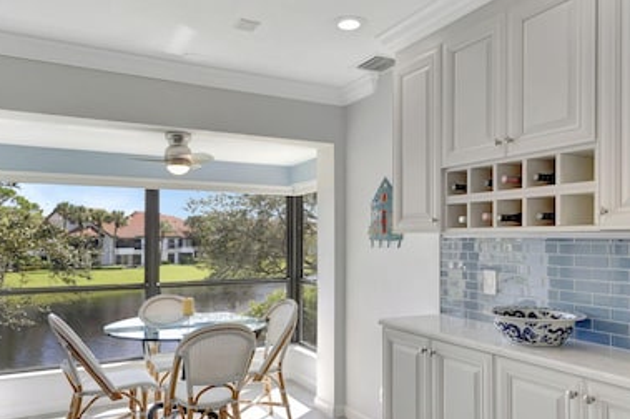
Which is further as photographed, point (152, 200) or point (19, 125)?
point (152, 200)

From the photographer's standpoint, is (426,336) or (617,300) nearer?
(617,300)

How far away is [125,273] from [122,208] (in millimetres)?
660

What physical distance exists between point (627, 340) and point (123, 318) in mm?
4486

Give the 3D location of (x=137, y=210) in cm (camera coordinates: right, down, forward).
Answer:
(-183, 1, 539)

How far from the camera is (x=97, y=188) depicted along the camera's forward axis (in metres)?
5.19

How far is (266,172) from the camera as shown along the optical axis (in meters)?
6.03

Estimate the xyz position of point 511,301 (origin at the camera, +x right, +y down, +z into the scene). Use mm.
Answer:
(1024, 483, 2745)

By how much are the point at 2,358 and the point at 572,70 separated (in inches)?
195

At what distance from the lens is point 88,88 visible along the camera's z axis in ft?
10.8

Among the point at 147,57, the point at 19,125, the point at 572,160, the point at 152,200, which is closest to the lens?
the point at 572,160

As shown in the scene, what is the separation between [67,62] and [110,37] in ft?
1.19

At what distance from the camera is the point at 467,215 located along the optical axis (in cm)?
265

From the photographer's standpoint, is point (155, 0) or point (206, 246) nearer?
point (155, 0)

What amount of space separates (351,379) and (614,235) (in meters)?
2.56

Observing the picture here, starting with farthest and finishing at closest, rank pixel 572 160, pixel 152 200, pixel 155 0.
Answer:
pixel 152 200
pixel 155 0
pixel 572 160

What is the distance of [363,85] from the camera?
397 cm

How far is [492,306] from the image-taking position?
9.36 ft

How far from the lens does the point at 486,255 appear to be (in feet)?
9.63

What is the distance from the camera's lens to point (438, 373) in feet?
8.47

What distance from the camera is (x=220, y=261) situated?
19.1 feet

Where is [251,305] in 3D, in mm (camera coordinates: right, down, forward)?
(-722, 1095, 5963)

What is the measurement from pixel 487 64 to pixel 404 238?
146cm
